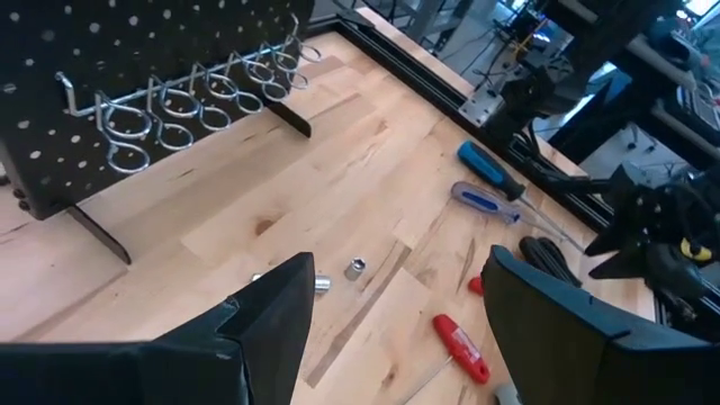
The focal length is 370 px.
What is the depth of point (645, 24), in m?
0.470
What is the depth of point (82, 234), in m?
0.294
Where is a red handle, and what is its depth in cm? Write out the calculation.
Location: (461, 348)
Endpoints: (436, 315), (486, 382)
Span in the image = √((486 - 436)² + (382 - 315)²) = 84 px
Actual span ≈ 7.9 cm
Depth = focal length · actual span / span in the image = 370 · 7.9 / 84 = 34.8 cm
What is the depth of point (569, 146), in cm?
108.3
